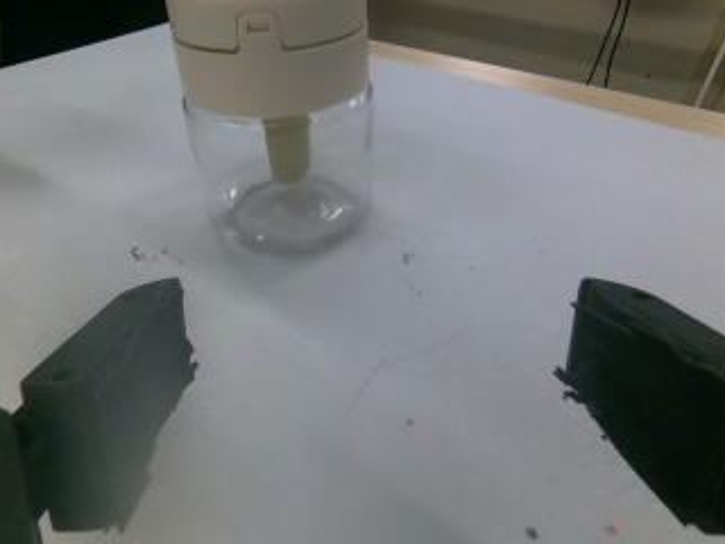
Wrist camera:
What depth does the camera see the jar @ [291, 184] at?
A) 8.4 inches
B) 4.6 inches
A)
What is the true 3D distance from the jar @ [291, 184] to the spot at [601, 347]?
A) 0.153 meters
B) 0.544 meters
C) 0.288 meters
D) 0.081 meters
A)
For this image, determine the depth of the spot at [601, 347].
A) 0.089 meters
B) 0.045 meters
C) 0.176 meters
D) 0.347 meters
A)
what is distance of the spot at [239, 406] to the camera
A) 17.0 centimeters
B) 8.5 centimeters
A)
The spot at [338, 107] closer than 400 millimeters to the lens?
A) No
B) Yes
B)
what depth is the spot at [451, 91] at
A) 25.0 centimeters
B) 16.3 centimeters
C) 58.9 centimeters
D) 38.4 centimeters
D)
